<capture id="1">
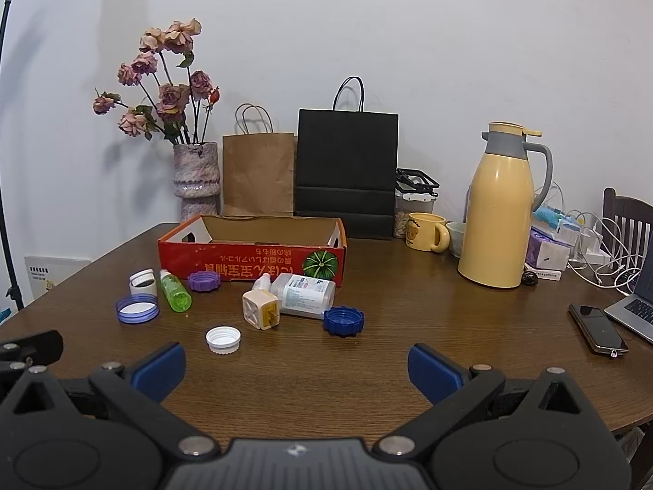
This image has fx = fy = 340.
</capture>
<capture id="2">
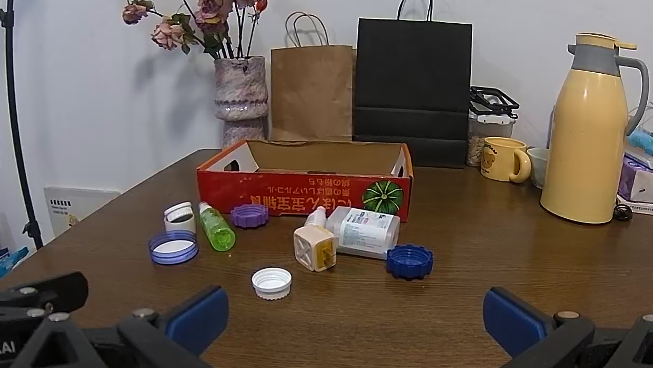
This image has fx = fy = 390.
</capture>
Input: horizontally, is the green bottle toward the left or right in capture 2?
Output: left
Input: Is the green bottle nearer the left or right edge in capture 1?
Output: left
